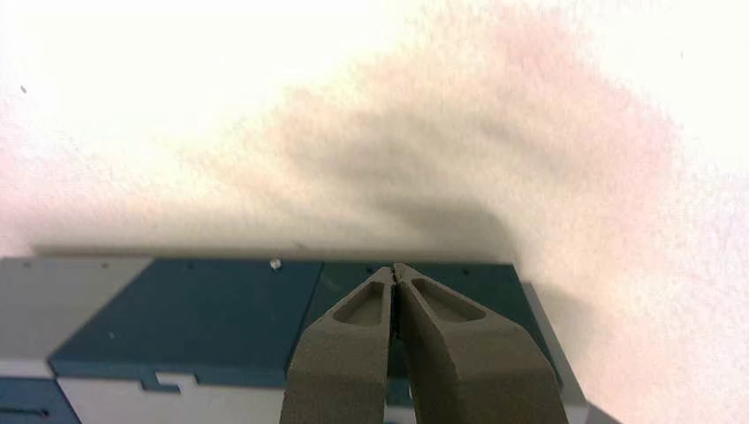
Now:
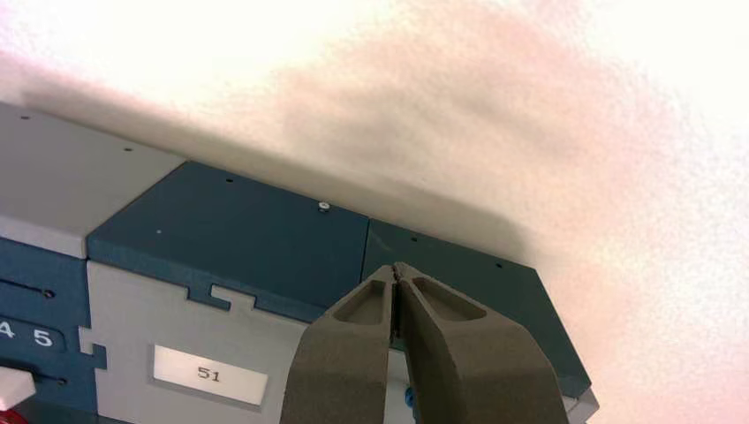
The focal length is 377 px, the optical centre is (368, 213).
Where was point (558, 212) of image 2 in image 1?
[586, 326]
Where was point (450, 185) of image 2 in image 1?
hidden
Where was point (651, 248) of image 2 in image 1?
[671, 362]
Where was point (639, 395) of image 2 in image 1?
out of view
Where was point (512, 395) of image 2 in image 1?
on the gripper
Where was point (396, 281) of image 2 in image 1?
on the gripper
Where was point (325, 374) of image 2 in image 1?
on the gripper
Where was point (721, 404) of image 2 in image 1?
out of view
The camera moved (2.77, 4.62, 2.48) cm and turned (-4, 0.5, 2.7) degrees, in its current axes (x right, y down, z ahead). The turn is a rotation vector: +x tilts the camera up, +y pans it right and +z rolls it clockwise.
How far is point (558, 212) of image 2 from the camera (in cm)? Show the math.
Same point in image 1: (586, 326)
Lens distortion: small
Corrected for the turn = (586, 326) rotated by (4, -0.5, -2.7) degrees = (582, 287)
Shift in y = 287 - 212 = 75 px
Pixels from centre = 287 - 213 = 74 px
Depth = (focal length * move down - pixels from centre * move ahead) / shift = (377 * 4.62 - 74 * 2.48) / 75 = (1741.74 - 183.52) / 75 = 1558.22 / 75 = 20.8 cm
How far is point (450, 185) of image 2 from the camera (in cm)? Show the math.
Same point in image 1: hidden, so can't triangulate
Depth by eye: about 19.8 cm
